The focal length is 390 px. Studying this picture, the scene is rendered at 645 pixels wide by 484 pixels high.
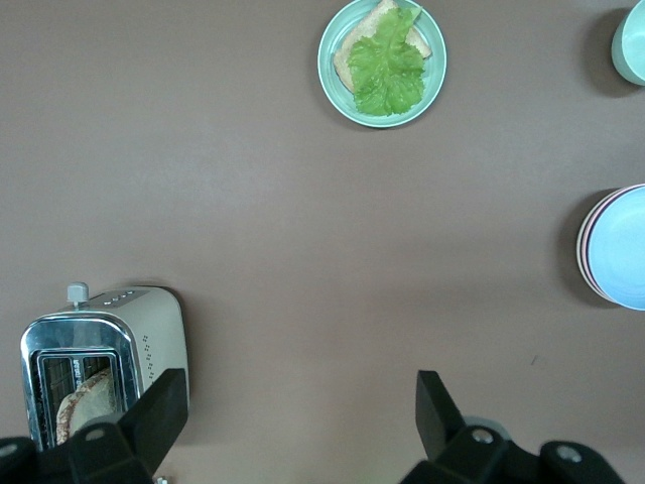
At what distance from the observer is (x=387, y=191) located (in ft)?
2.105

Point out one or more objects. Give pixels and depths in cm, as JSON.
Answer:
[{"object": "blue plate", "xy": [625, 247], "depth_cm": 62.9}]

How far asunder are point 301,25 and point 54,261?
1.855 ft

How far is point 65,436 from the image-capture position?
45.5 centimetres

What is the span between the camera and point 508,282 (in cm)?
65.8

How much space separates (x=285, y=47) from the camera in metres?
0.619

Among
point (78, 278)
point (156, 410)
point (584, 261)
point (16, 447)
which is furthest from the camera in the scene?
point (78, 278)

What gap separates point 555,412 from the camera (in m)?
0.681

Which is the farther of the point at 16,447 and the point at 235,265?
the point at 235,265

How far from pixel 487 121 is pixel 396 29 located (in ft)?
0.669

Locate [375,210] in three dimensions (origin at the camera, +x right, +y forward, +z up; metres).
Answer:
(0.082, 0.645, 0.060)

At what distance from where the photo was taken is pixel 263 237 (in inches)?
25.60

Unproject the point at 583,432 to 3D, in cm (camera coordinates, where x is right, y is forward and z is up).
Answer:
(45.5, 68.5, -32.8)

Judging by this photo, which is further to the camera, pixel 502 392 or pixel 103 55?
pixel 502 392

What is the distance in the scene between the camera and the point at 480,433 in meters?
0.108

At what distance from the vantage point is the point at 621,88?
0.625 meters

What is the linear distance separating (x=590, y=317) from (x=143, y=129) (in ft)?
2.667

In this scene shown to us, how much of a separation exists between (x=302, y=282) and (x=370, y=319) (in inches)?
5.12
